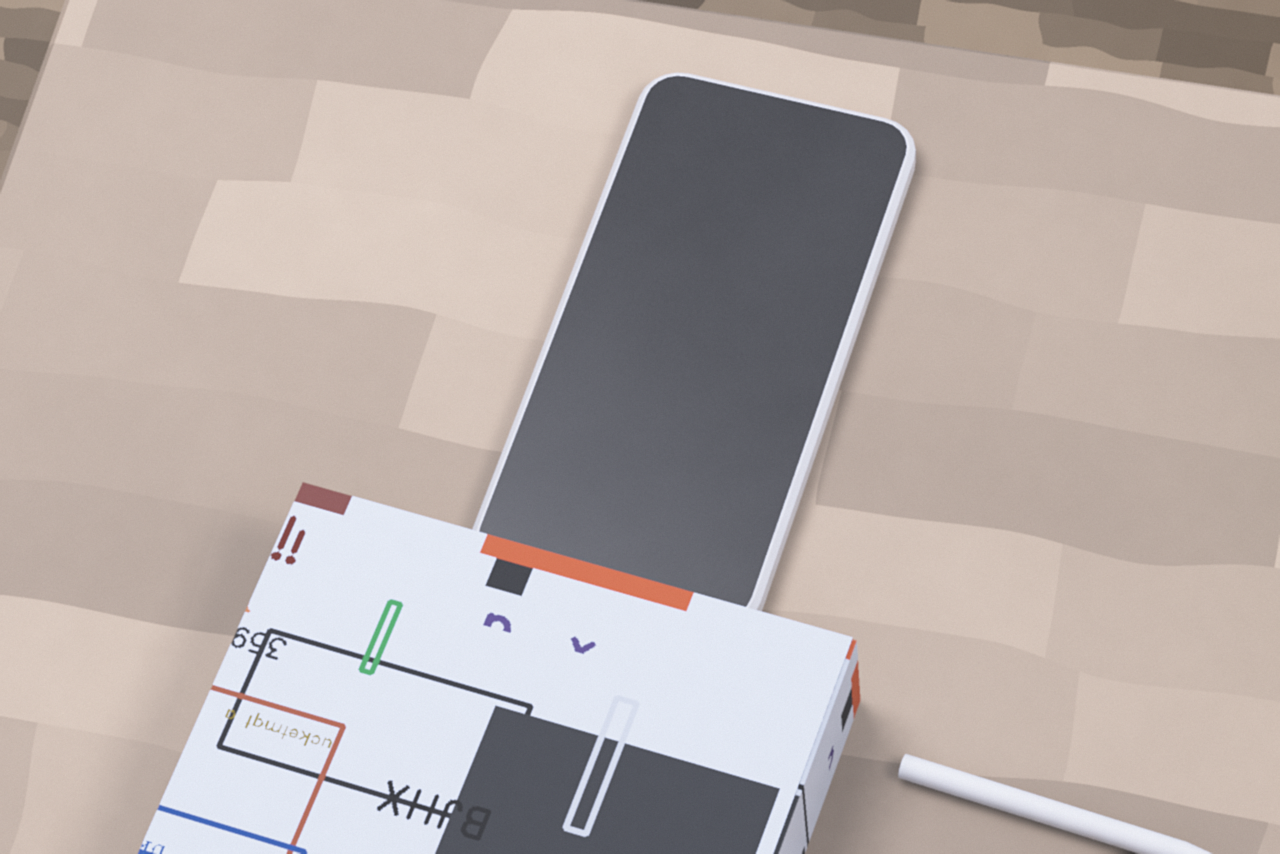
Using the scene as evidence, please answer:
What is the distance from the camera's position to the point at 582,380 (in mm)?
1029

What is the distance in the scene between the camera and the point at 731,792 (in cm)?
94.7

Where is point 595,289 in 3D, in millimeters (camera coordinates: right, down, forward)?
(-11, -33, 1042)

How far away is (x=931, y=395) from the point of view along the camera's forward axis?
1.030m

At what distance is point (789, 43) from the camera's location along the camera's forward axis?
1084 millimetres

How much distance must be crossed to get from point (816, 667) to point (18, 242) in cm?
24.6

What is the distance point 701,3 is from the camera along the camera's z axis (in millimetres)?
2237

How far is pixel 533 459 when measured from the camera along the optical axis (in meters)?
1.019

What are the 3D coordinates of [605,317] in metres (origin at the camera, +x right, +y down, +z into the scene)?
(-0.008, -0.027, 1.038)

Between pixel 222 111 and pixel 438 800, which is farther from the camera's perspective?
pixel 222 111

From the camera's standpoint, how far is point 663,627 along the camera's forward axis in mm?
968

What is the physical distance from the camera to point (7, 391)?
1.049 metres

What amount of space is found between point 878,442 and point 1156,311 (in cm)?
7.6

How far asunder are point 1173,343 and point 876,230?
77 mm

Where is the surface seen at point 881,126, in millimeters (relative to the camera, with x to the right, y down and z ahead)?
(60, -74, 1060)

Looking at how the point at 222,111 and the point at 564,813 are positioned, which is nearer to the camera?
the point at 564,813

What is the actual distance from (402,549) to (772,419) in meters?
0.098

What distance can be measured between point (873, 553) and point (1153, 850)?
101 millimetres

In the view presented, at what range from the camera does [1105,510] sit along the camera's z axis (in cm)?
101.1

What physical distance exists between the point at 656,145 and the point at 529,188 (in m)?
0.034
